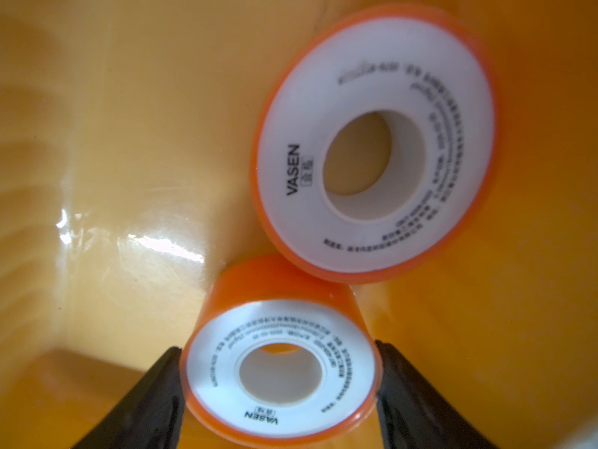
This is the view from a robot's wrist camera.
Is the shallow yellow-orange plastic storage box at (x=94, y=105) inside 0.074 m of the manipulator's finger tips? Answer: no
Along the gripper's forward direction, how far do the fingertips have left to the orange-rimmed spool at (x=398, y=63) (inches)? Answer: 0.7
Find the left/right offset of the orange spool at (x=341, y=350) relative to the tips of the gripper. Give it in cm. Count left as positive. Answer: -2.2
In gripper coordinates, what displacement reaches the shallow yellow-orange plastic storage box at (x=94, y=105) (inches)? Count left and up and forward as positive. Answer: [2.5, 3.2, 1.2]
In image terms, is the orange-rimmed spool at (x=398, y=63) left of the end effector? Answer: no
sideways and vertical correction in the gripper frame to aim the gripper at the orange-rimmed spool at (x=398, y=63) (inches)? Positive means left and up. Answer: [-1.2, 3.6]
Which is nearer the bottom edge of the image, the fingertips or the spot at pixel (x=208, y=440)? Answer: the spot at pixel (x=208, y=440)
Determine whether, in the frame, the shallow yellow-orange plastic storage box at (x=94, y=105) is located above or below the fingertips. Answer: above
